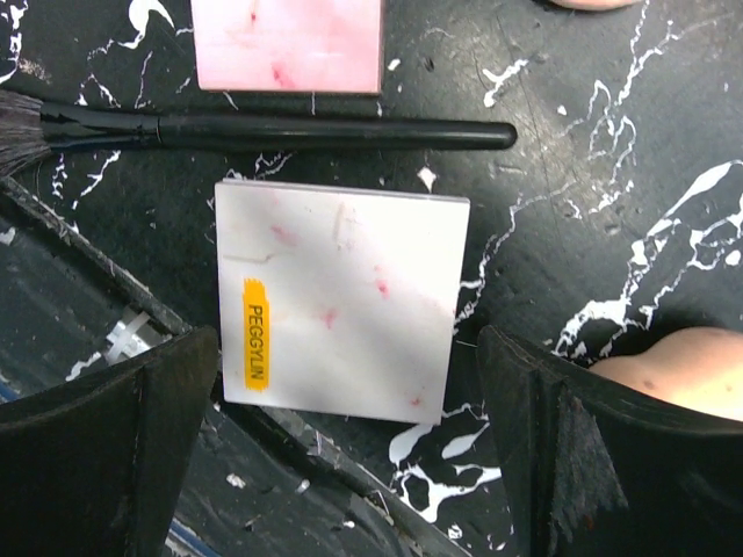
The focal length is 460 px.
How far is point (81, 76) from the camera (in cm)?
14.2
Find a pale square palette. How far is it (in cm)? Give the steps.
Position in the image: (356, 267)
Edges: (220, 291), (454, 312)
Span in the image = √((454 - 220)² + (312 - 291)²) = 235 px
Physical span ≈ 7.5 cm
Distance from the camera = focal length × physical span / span in the image = 460 × 7.5 / 235 = 14.7 cm
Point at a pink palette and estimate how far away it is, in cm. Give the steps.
Position in the image: (257, 45)
Edges: (195, 46), (380, 46)
Span in the image = 380 - 195 = 185 px
Physical span ≈ 5.1 cm
Distance from the camera = focal length × physical span / span in the image = 460 × 5.1 / 185 = 12.7 cm
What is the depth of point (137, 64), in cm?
13.9
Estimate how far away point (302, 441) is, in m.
0.184
